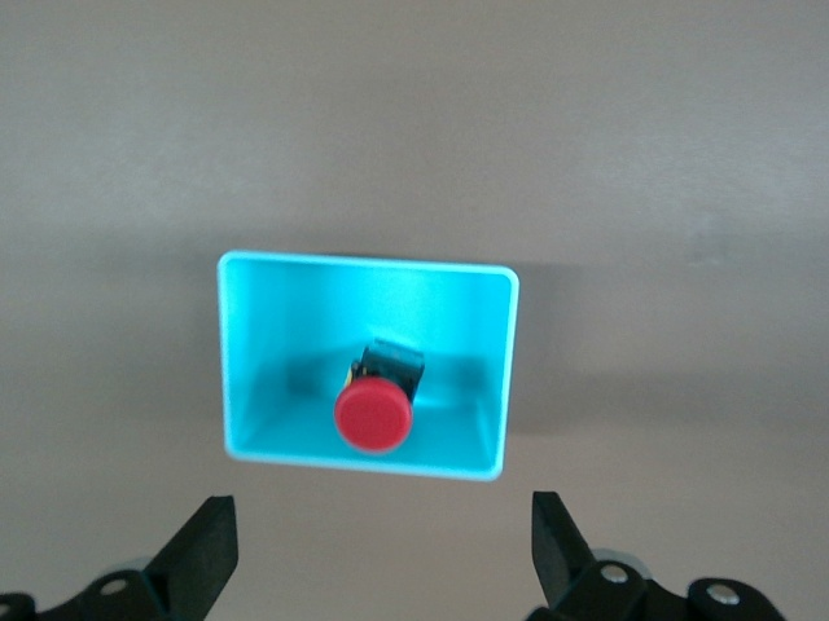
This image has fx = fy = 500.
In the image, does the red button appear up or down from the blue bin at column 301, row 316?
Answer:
down
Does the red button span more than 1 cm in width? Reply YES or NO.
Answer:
YES
